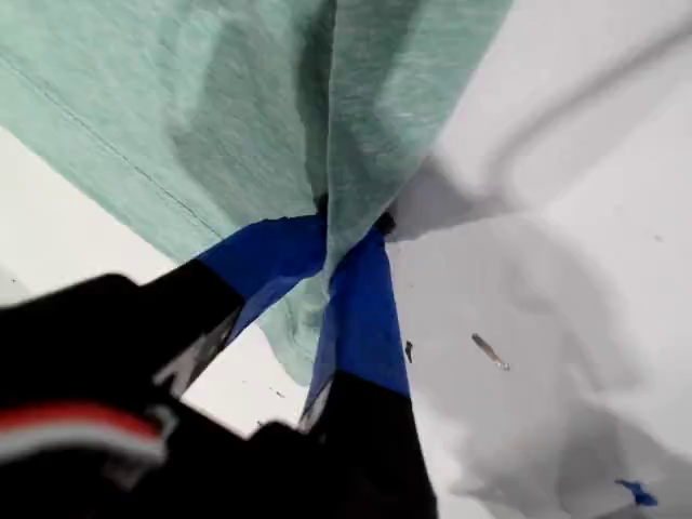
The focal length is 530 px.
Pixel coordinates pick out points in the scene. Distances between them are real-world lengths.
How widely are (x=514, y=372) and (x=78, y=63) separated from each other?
0.149m

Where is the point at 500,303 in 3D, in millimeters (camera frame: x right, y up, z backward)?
(42, -11, -140)

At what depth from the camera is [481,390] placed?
0.166m

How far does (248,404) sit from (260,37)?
160 millimetres

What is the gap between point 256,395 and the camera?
220 millimetres

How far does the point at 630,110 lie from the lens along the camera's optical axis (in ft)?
0.326

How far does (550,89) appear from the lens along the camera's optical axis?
10.2 centimetres

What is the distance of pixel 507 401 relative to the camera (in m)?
0.165

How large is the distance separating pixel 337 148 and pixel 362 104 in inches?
0.44

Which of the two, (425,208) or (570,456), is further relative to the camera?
(570,456)

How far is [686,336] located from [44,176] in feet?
0.649

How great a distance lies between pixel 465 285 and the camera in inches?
5.55

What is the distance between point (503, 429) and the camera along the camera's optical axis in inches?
6.85

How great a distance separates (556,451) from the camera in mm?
171

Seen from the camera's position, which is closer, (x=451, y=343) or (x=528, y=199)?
(x=528, y=199)

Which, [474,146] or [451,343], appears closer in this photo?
[474,146]

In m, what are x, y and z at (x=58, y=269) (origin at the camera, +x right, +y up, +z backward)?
(-0.114, -0.004, -0.216)
